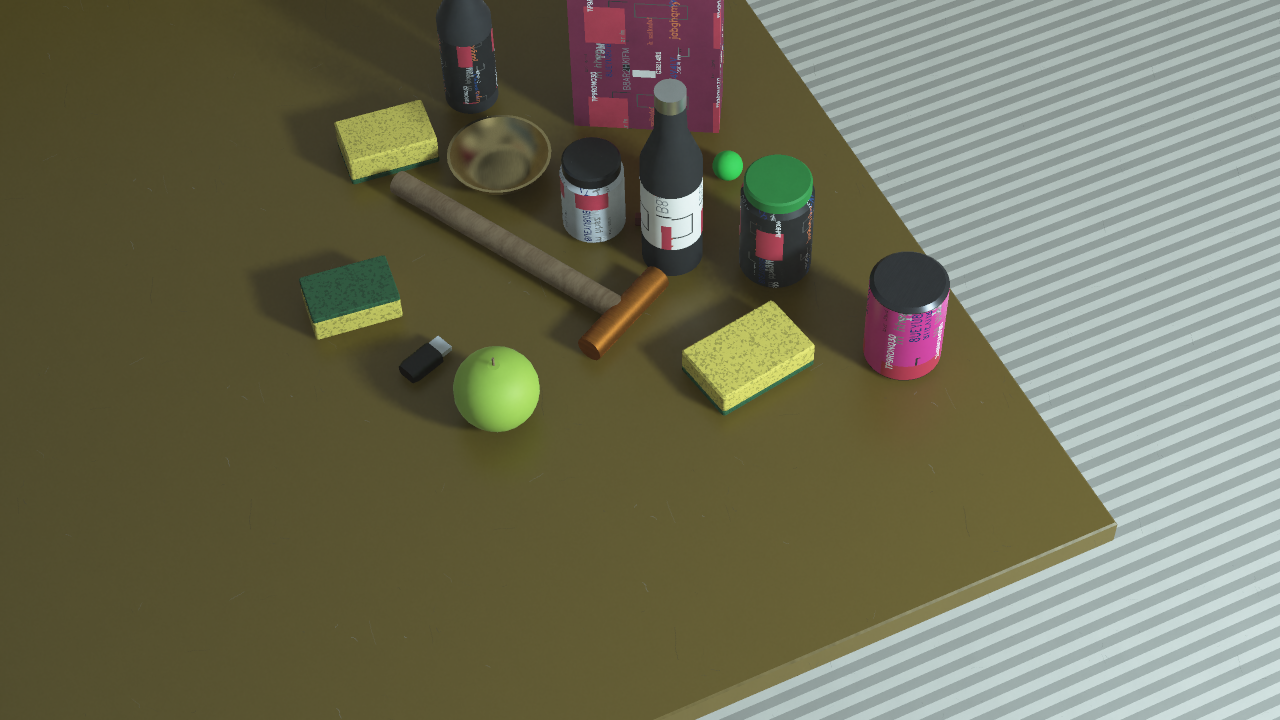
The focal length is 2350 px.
depth from camera for the jar at pixel (592,190)
(Unit: feet) Digits only.
7.5

depth from camera for the sponge at pixel (747,357)
(Unit: feet) Digits only.
7.2

depth from camera for the bowl at pixel (499,154)
(Unit: feet) Digits only.
7.9

depth from camera for the spot at pixel (634,112)
(Unit: feet) Digits only.
7.9

depth from camera for the spot at pixel (70,170)
(Unit: feet) Digits only.
7.9

depth from camera for the spot at pixel (1014,481)
(Unit: feet) Digits only.
7.1

is the spot at pixel (1024,59) closer than 27 feet to the camera
Reply YES or NO.
YES

Please report the distance between the lens and the spot at pixel (709,90). (Unit: feet) Digits only.
7.8

